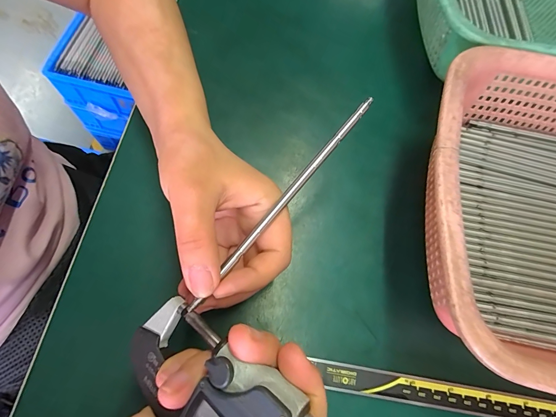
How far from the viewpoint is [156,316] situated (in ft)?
0.560

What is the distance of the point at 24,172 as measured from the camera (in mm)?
274

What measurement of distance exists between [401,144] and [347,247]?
111 millimetres

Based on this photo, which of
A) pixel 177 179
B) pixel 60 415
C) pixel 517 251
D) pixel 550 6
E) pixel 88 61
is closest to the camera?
pixel 177 179

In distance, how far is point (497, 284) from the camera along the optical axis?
221 millimetres

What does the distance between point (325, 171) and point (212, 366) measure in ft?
0.602

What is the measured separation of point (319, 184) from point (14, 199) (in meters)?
0.256

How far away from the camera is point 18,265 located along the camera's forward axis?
0.261 metres

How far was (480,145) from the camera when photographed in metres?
0.264

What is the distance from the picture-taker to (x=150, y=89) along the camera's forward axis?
214 millimetres

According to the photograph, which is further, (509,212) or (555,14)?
(555,14)

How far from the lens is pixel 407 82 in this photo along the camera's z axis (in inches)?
12.10

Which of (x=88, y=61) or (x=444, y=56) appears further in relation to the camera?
(x=88, y=61)

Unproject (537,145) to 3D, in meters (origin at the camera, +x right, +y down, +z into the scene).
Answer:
(0.219, -0.053, 0.268)

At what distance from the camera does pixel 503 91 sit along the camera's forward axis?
247mm

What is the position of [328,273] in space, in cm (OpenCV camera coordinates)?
(3.7, 4.8, 23.6)

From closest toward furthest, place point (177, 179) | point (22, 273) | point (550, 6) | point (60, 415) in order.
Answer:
point (177, 179) → point (60, 415) → point (22, 273) → point (550, 6)

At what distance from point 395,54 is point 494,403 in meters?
0.300

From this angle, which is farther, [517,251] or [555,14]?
[555,14]

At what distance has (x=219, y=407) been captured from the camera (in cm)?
13.4

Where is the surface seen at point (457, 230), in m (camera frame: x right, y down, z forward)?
(0.098, 0.012, 0.173)

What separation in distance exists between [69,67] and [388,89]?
0.804 m

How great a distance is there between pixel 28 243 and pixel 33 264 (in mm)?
19
